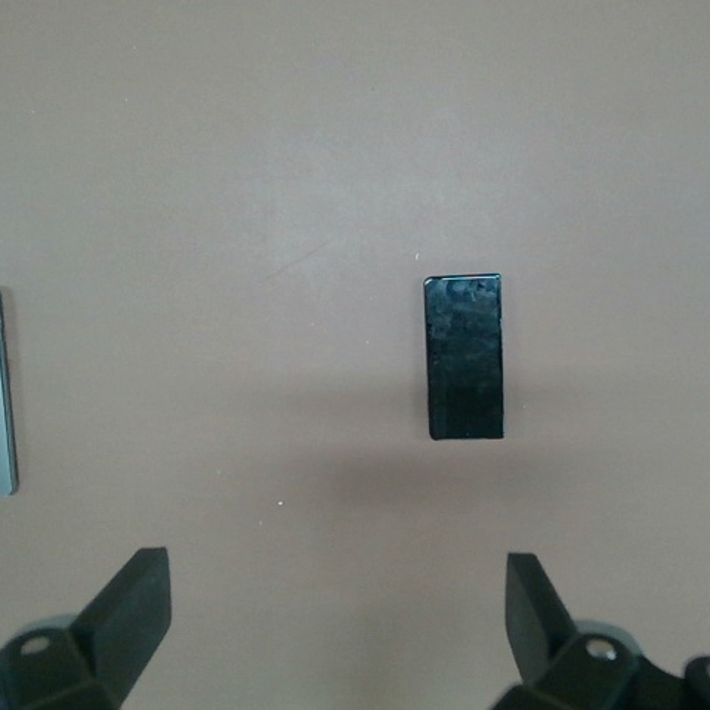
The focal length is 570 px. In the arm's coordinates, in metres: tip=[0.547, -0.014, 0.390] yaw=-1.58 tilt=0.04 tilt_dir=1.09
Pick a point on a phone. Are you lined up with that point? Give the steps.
Phone: pixel (463, 303)
Going straight down, the gripper lands at: (380, 379)
Error right in the image: about 0.078 m
Error up in the image: about 0.072 m
Image right, in the arm's axes = (cos(yaw), sin(yaw)) = (cos(-1.58), sin(-1.58)) = (-0.009, -1.000)
Image up, in the arm's axes = (-sin(yaw), cos(yaw)) = (1.000, -0.009)
Move = error right * image right + error up * image up = 0.078 * (-0.009, -1.000) + 0.072 * (1.000, -0.009) = (0.071, -0.079) m
New position = tip + move = (0.547, -0.014) + (0.071, -0.079) = (0.618, -0.093) m
Length of the move = sqrt(0.071^2 + (-0.079)^2) = 0.106 m
Lined up (within 0.02 m)? 0.106 >= 0.02, so no
